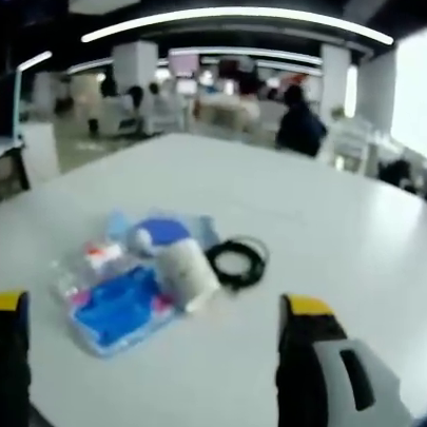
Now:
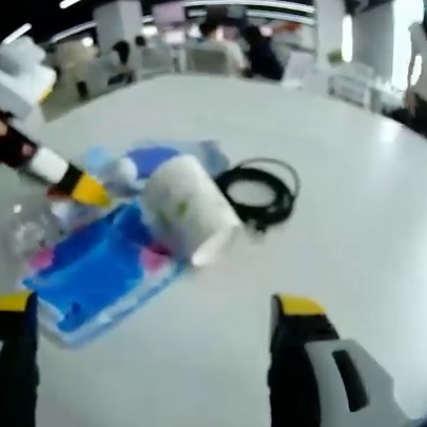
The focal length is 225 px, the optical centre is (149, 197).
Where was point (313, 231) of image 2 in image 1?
[275, 293]
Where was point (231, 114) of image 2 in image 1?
[229, 187]
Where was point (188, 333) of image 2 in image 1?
[179, 353]
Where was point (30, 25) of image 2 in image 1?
[50, 53]
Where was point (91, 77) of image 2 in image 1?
[103, 117]
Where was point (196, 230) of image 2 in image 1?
[190, 290]
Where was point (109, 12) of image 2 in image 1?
[127, 51]
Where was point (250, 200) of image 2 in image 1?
[231, 269]
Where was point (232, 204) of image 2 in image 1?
[217, 272]
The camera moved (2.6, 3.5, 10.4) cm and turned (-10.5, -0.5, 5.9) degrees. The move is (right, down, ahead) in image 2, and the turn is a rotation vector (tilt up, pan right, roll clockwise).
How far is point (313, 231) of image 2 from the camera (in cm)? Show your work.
Same point in image 1: (275, 293)
Lens distortion: too large to triangulate
Estimated depth ~ 19.9 cm
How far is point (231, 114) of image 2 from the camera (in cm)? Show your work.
Same point in image 1: (229, 187)
Lens distortion: too large to triangulate
Estimated depth ~ 47.9 cm
